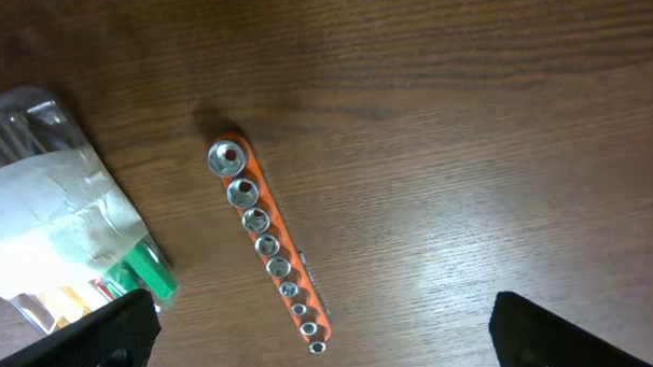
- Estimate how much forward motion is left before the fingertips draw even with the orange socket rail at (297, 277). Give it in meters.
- 0.074 m
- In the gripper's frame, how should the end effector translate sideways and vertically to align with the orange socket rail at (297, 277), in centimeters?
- left by 1.2 cm / down by 5.2 cm
